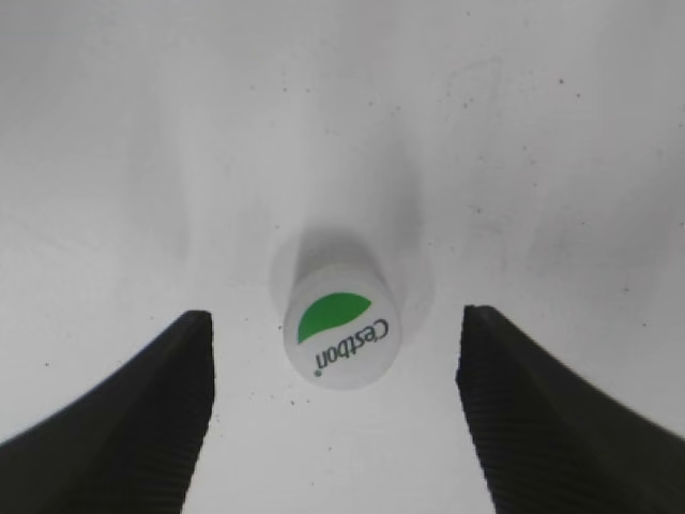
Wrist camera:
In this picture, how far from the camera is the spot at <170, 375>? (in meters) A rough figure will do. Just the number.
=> 0.09
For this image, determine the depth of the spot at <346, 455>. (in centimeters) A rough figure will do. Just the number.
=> 15
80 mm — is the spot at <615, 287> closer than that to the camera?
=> no
